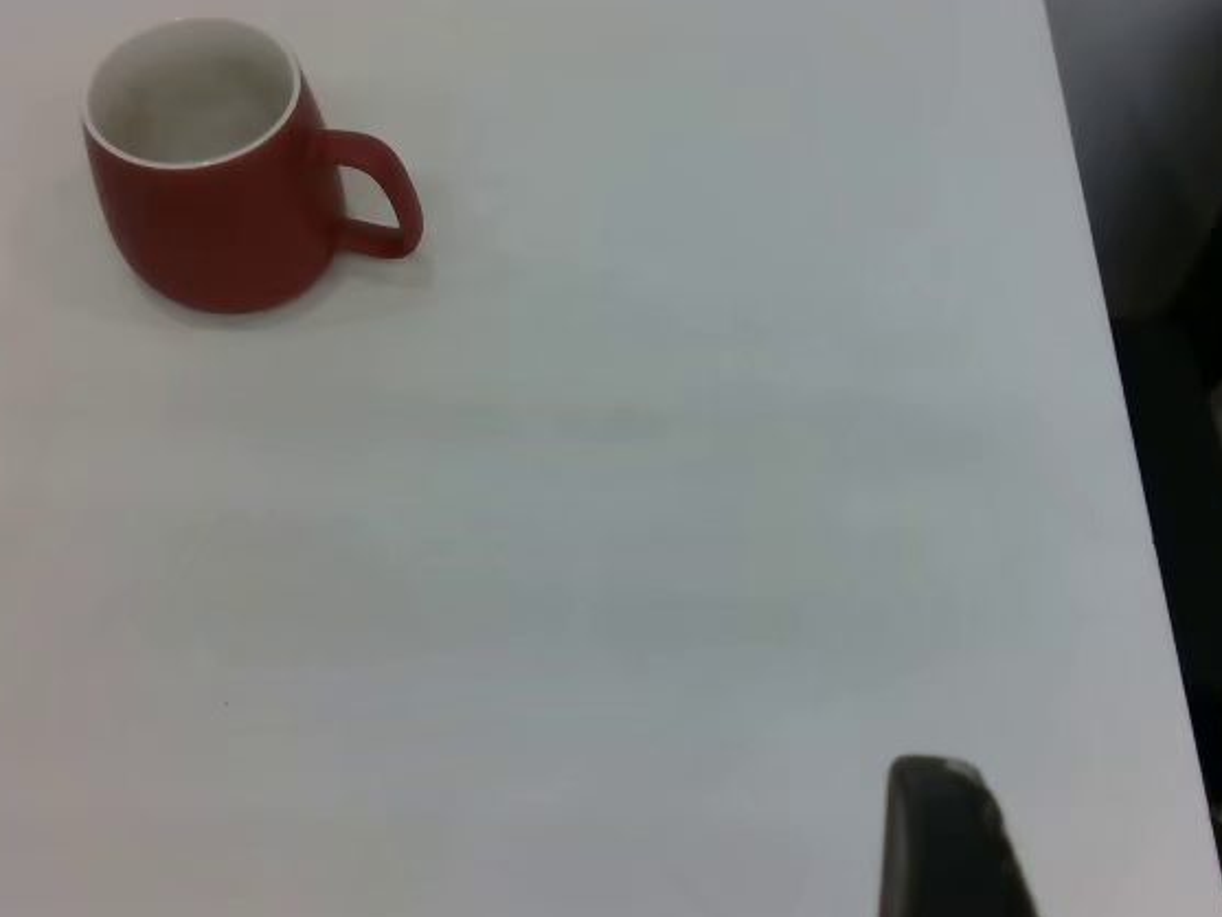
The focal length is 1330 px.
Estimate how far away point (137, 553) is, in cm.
51.2
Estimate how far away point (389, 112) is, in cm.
62.8
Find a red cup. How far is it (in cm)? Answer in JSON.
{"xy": [207, 167], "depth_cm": 48.6}
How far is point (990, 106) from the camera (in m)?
0.654
